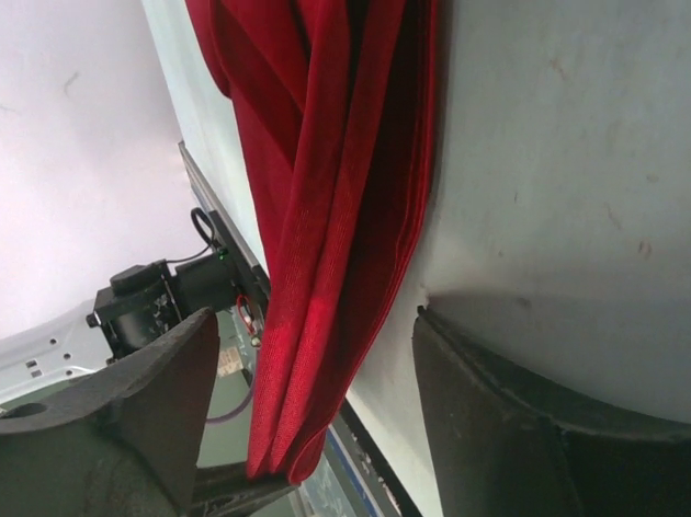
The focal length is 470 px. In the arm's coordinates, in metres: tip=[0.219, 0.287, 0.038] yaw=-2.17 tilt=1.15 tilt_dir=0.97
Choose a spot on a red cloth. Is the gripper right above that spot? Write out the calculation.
Red cloth: at (321, 62)
Spot straight below the gripper: (337, 308)
Offset right in the picture ≈ -0.019 m
Offset up in the picture ≈ 0.072 m
Picture right, in the arm's axes = (cos(yaw), sin(yaw)) = (cos(-2.17), sin(-2.17)) = (-0.564, -0.826)
Picture up, in the arm's axes = (-sin(yaw), cos(yaw)) = (0.826, -0.564)
Move = offset right * picture right + offset up * picture up = -0.019 * (-0.564, -0.826) + 0.072 * (0.826, -0.564) = (0.070, -0.025) m
Goal = tip + move = (0.219, 0.287) + (0.070, -0.025) = (0.289, 0.262) m
Distance to move = sqrt(0.070^2 + (-0.025)^2) = 0.074 m
Lined up (within 0.02 m)? 0.074 >= 0.02, so no
